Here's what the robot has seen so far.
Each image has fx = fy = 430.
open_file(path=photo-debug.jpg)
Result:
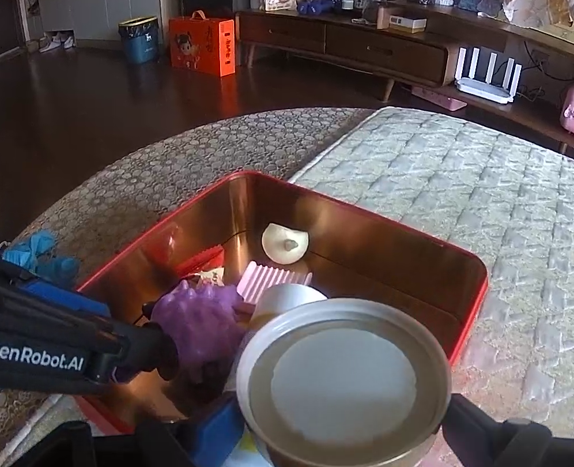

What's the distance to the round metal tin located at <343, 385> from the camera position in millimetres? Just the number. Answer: 128
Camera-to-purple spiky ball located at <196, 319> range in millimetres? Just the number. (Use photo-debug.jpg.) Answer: 207
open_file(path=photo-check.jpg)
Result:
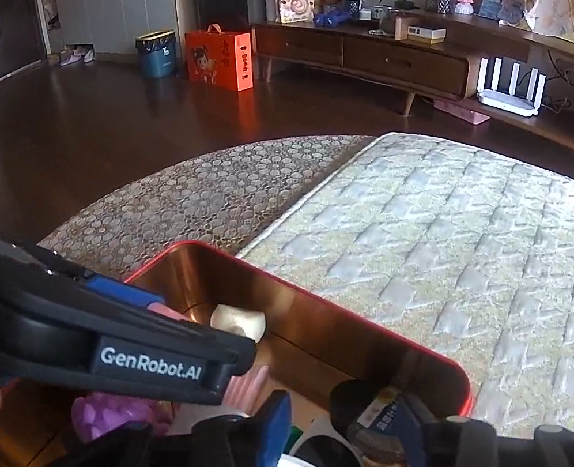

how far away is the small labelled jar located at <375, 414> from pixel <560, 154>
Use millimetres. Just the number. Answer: 1671
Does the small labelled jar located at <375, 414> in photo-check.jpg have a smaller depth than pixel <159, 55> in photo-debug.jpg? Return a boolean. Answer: True
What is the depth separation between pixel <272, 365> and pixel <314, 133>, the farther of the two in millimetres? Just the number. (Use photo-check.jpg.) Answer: 1412
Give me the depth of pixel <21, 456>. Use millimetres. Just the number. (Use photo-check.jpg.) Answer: 180
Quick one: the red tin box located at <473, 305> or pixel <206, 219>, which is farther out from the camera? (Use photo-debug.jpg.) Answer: pixel <206, 219>
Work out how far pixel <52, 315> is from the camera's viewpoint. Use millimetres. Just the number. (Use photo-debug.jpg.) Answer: 103
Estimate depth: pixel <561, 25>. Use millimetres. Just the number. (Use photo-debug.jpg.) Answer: 1284
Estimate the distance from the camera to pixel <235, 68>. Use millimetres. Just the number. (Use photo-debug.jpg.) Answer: 2199
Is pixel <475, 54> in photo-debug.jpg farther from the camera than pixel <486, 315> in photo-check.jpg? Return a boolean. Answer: True
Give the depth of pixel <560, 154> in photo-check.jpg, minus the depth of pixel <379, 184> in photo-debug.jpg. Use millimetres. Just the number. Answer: 1043
